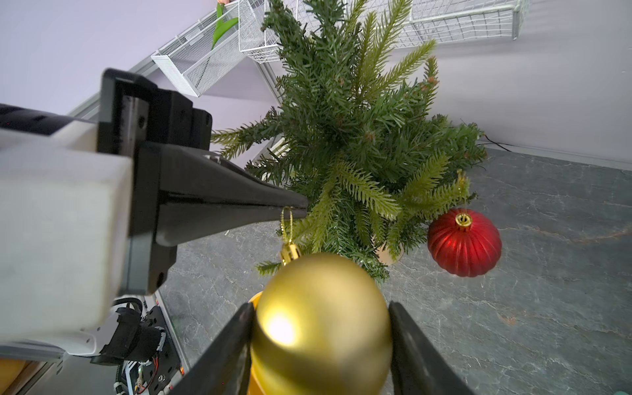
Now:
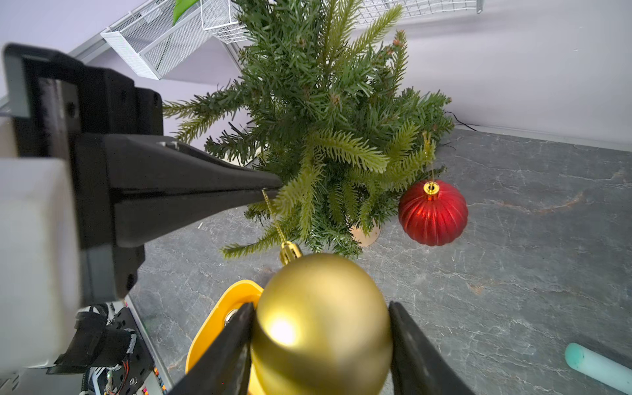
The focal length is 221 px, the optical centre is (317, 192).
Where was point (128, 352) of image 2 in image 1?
[158, 349]
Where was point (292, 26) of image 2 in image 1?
[331, 64]
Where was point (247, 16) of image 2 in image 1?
[290, 56]
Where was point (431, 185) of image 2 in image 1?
[463, 216]
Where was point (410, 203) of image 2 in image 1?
[441, 233]
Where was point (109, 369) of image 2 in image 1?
[140, 364]
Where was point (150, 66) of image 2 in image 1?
[191, 85]
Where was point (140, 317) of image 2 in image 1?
[170, 317]
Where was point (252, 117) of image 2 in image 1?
[286, 140]
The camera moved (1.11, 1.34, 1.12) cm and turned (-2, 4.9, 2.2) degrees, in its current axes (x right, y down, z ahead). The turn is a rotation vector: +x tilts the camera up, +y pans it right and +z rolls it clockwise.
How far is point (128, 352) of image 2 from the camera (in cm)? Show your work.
In image 1: (158, 349)
Lens distortion: small, but non-square pixels can throw off triangulation
Depth ≈ 47.5 cm
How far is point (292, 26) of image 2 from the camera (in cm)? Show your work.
In image 1: (331, 64)
Lens distortion: small, but non-square pixels can throw off triangulation
Depth ≈ 17.2 cm
